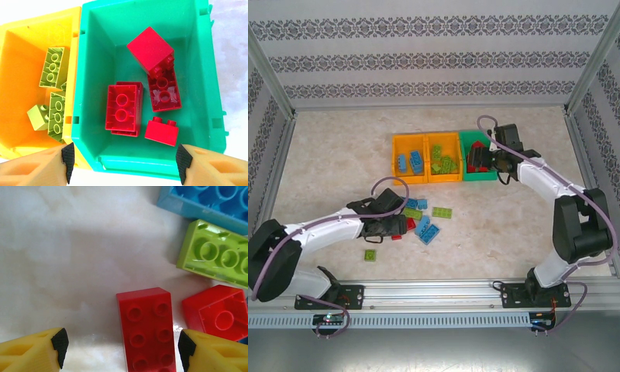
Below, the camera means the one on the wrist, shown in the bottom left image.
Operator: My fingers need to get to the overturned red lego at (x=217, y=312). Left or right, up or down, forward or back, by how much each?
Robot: right by 0.058m, up by 0.013m and forward by 0.007m
